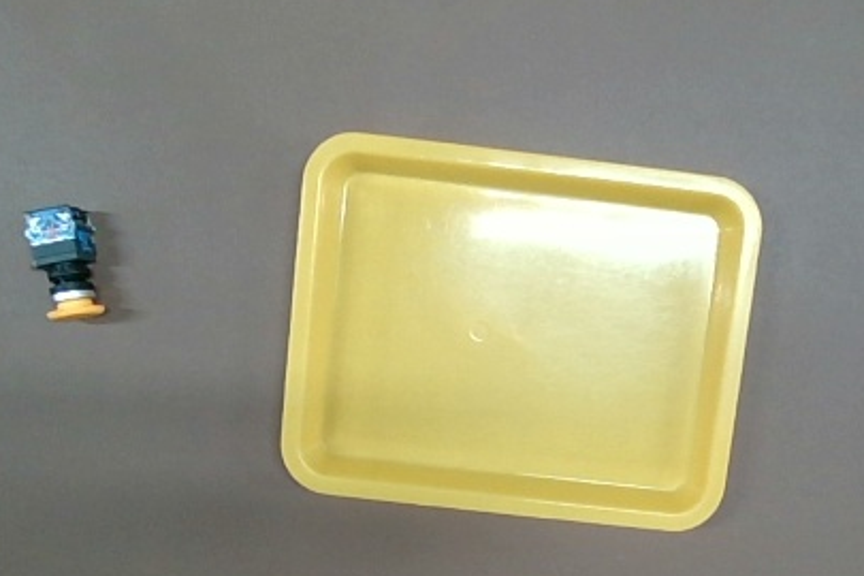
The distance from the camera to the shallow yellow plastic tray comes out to 63 cm.
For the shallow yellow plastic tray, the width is 33 cm.
